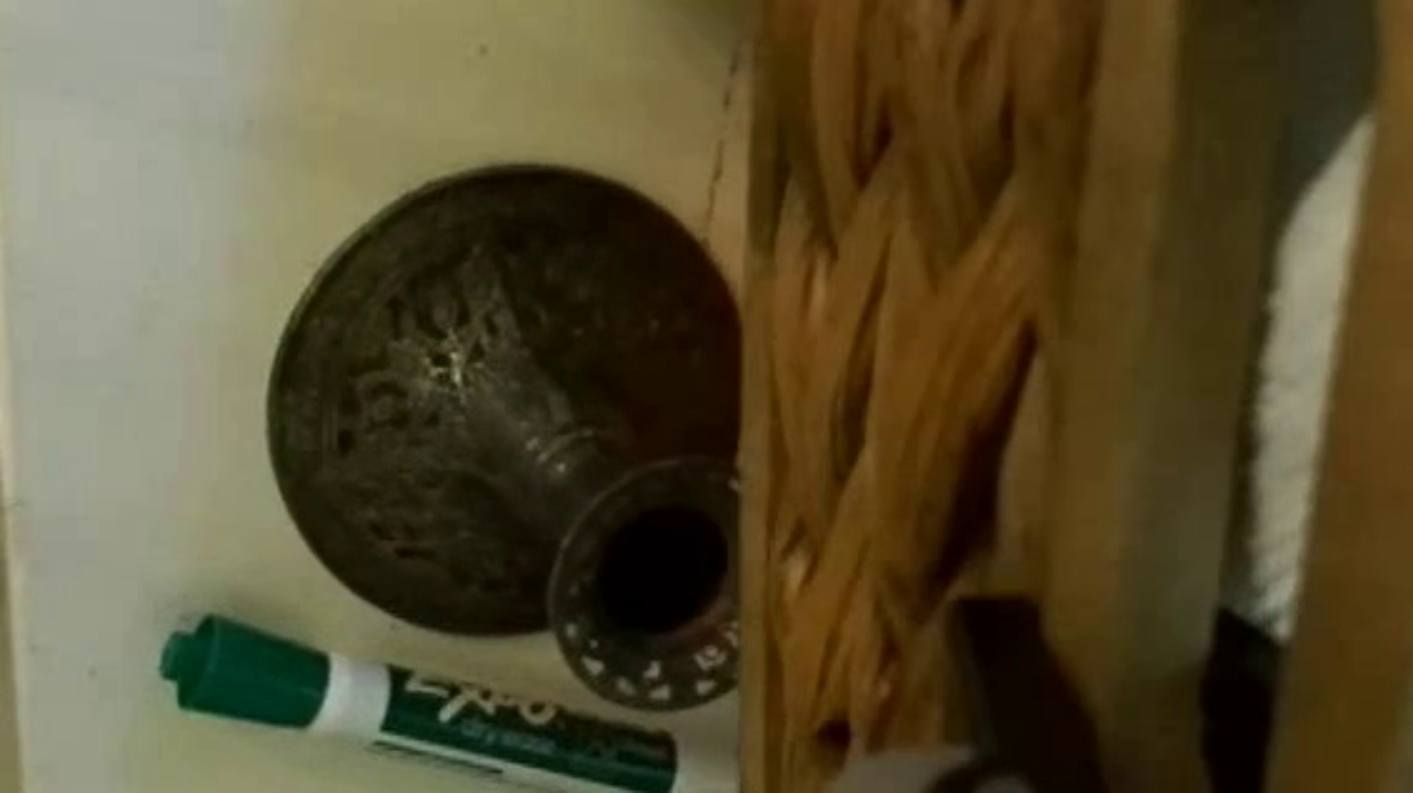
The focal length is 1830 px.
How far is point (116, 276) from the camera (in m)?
0.313
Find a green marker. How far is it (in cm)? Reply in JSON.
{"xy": [428, 714], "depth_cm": 35.0}
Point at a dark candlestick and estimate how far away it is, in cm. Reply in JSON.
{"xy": [501, 399], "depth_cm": 32.3}
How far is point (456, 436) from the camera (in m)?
0.328
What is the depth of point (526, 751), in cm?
36.1
